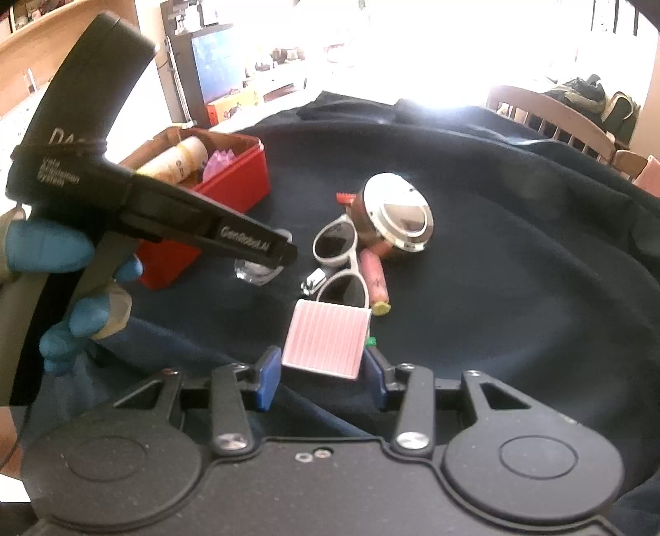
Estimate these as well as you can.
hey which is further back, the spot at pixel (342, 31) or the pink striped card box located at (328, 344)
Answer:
the spot at pixel (342, 31)
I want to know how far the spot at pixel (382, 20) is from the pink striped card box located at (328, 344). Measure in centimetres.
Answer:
468.8 cm
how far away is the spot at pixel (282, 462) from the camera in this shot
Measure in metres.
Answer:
0.052 m
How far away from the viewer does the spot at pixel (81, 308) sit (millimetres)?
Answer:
113 mm
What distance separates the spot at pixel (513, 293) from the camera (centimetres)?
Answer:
23.3 cm
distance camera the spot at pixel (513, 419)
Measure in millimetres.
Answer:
59 mm
